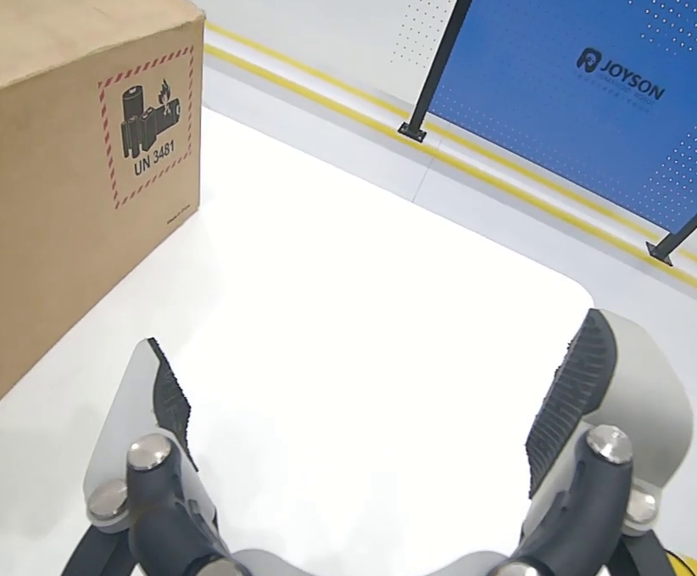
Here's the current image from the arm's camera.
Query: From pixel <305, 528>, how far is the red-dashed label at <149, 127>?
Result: 0.261m
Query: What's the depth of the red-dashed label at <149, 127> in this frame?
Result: 0.267m
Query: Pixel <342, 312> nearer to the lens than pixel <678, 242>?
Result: yep
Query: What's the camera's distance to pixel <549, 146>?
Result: 1.941m
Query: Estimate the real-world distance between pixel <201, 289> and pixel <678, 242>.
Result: 2.385m
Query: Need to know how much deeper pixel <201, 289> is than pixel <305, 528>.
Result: 0.095m
